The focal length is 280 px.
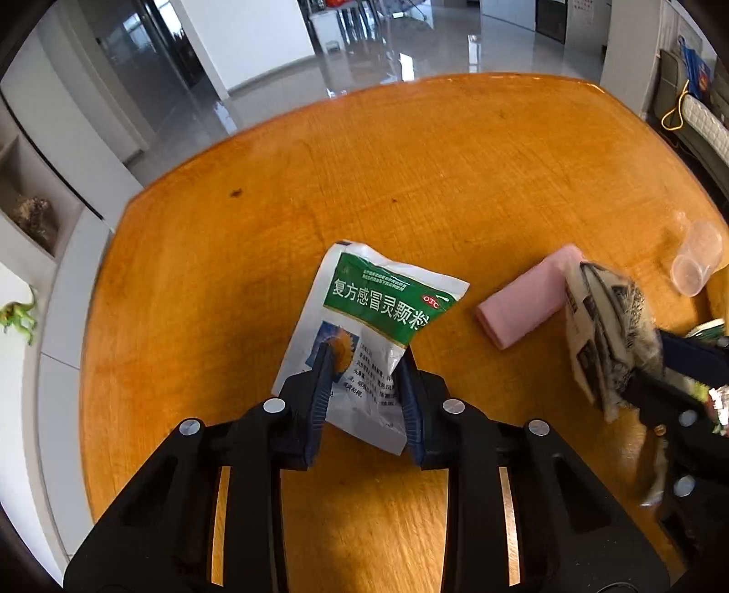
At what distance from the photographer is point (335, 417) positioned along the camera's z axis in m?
0.117

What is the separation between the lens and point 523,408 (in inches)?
4.33

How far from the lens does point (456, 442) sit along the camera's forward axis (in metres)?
0.066

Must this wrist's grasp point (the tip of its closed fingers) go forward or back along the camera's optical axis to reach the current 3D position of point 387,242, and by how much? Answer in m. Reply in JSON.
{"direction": "forward", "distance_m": 0.034}

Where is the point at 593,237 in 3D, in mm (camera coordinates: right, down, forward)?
(151, -37, 138)

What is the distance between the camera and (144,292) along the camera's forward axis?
19.6 centimetres

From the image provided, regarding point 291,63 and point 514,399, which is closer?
point 514,399

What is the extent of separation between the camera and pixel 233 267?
181 mm

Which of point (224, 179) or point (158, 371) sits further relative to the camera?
point (224, 179)

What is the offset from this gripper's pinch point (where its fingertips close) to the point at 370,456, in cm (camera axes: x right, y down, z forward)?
(0.2, 4.0, -1.5)

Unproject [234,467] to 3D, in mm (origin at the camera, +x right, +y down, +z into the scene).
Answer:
(-31, 41, 53)

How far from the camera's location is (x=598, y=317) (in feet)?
0.264

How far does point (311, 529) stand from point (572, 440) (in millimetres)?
136

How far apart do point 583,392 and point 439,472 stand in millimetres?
83

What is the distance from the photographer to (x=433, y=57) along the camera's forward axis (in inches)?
54.20

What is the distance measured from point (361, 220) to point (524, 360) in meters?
0.126

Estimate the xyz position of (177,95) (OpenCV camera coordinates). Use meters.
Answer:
(-2.159, -2.279, 2.060)

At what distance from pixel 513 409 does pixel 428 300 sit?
7.0cm

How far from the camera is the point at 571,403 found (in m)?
0.104

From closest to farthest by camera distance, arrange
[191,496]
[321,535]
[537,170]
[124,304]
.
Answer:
[191,496]
[321,535]
[537,170]
[124,304]

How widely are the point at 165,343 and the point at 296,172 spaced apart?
17.1 centimetres

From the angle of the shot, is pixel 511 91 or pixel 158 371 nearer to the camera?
pixel 158 371

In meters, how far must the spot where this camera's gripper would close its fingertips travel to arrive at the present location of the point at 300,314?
0.049

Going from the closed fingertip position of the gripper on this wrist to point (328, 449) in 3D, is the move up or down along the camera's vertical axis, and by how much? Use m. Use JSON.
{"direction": "down", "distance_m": 0.039}

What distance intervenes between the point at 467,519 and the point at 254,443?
5.4 centimetres

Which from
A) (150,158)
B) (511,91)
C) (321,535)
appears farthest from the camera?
(150,158)

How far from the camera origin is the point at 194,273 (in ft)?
0.617
